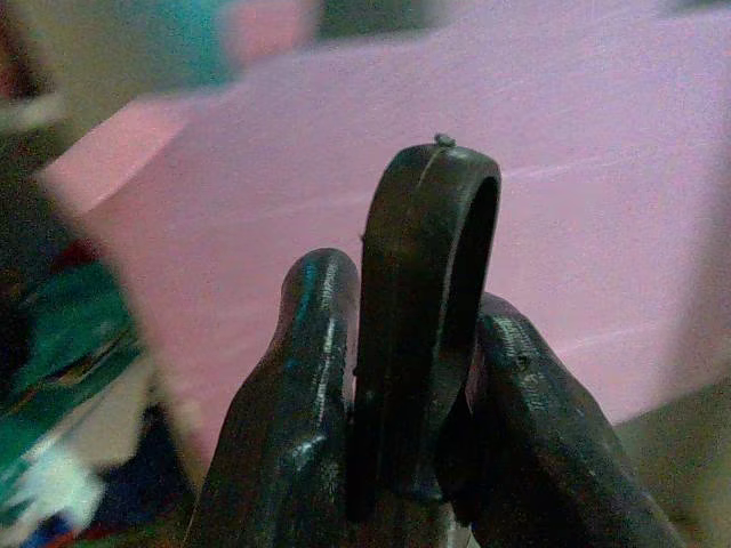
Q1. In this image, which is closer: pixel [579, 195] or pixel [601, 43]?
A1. pixel [601, 43]

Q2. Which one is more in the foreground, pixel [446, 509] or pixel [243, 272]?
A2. pixel [446, 509]

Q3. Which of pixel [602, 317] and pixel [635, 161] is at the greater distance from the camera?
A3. pixel [602, 317]

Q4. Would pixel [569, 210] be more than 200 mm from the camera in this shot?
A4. yes

